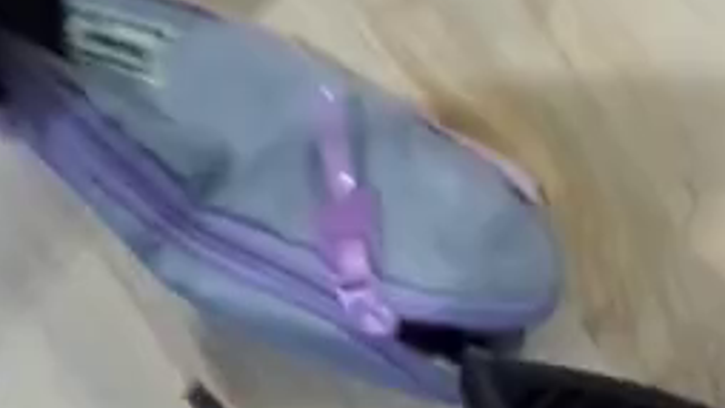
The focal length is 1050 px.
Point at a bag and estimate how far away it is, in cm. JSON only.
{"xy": [349, 235], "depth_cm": 31.2}
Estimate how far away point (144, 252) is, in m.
0.318
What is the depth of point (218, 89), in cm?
33.6
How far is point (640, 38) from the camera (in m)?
0.360
